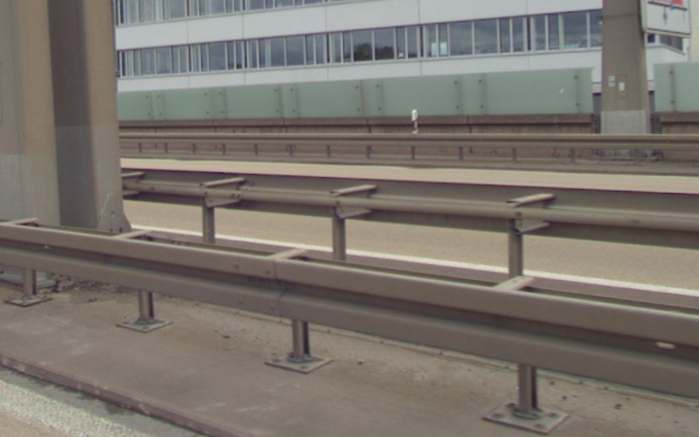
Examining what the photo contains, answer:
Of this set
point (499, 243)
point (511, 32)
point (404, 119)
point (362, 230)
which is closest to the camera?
point (499, 243)

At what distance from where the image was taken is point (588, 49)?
146 ft

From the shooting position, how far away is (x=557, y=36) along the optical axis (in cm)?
4493

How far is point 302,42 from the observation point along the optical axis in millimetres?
51331

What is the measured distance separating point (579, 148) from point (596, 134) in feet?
4.50

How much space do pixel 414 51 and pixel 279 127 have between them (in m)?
33.3

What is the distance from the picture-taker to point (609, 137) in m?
18.1

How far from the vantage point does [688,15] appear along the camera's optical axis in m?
19.9

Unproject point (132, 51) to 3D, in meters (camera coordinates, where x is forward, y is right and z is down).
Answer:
(57.46, -15.30, -11.40)

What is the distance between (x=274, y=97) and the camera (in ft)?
81.5

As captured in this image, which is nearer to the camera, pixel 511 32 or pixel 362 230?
pixel 362 230

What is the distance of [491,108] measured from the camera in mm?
20820

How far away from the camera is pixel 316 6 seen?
5060 centimetres

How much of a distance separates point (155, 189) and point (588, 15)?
40.7 m

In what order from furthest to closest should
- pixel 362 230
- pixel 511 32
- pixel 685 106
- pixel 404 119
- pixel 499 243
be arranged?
pixel 511 32 > pixel 404 119 > pixel 685 106 > pixel 362 230 > pixel 499 243

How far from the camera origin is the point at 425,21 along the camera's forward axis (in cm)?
4782

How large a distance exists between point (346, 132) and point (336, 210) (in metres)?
17.7

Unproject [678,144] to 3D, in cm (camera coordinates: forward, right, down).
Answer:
(1731, 633, -146)

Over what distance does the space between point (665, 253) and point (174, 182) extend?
4.07m

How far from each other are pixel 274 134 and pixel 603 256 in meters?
16.7

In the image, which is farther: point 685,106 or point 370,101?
point 370,101

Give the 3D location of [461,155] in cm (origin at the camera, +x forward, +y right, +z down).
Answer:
(2045, 262, -148)

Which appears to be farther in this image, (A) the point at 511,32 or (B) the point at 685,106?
(A) the point at 511,32
